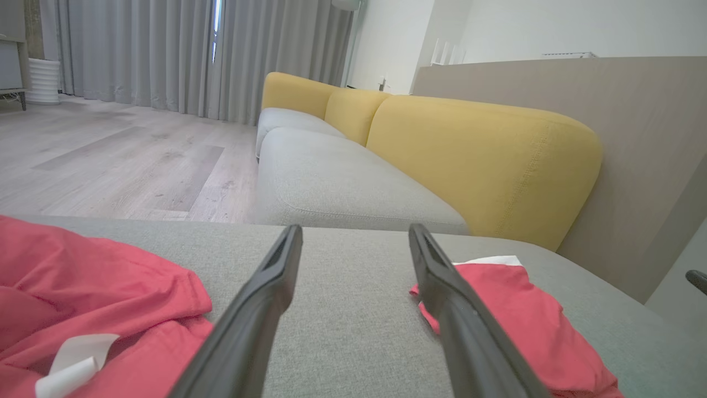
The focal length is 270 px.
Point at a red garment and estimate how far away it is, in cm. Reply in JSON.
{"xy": [86, 285], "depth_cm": 18.3}
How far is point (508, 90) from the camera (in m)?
1.125
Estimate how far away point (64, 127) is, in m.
1.686
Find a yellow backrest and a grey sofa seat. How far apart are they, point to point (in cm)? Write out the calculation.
Yellow backrest: at (506, 159), depth ≈ 74.5 cm
Grey sofa seat: at (330, 187), depth ≈ 69.0 cm
Gap in the image plane ≈ 49.3 cm
Depth gap = 74.5 - 69.0 = 5.5 cm
Straight-line distance = sqrt(gap in the image plane^2 + depth gap^2) = sqrt(49.3^2 + 5.5^2) = 49.6 cm
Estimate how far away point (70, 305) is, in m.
0.165
